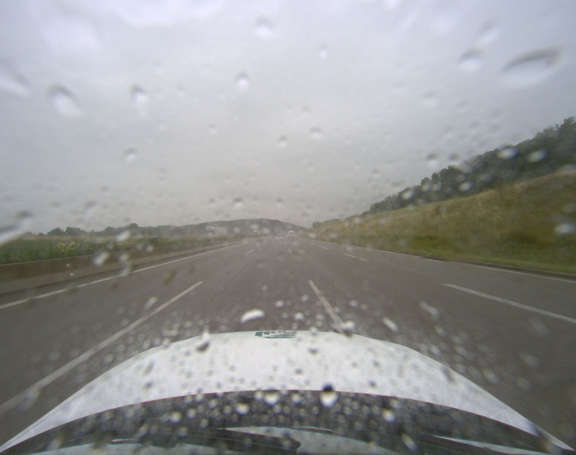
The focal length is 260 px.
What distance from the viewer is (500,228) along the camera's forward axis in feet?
58.7

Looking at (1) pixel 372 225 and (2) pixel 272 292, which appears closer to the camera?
(2) pixel 272 292

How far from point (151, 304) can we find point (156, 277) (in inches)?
154

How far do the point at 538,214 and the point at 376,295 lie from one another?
16.9m

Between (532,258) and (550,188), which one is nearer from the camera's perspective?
(532,258)

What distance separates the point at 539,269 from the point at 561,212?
333 inches

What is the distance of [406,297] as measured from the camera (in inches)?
248

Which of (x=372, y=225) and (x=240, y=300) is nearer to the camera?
(x=240, y=300)

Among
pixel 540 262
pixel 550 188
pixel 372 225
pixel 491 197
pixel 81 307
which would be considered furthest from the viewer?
pixel 372 225

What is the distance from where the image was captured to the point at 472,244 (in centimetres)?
1869

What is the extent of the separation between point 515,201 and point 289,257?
16393mm

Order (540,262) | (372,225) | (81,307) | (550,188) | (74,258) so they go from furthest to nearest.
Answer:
(372,225), (550,188), (540,262), (74,258), (81,307)

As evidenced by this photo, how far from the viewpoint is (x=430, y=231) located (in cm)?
2511

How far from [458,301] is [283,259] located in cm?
1073

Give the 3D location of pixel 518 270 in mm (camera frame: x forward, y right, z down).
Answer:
(11015, 9230, 1711)

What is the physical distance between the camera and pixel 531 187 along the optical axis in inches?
797

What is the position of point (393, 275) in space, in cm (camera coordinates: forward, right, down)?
(950, 374, 170)

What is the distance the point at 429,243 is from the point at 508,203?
6038mm

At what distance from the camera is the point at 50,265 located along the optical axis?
8033 mm

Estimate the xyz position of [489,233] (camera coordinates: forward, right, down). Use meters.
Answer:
(18.19, 13.35, 0.40)

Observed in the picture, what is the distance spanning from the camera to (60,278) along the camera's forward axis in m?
8.24

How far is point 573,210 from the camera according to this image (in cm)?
1496

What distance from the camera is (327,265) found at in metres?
12.6
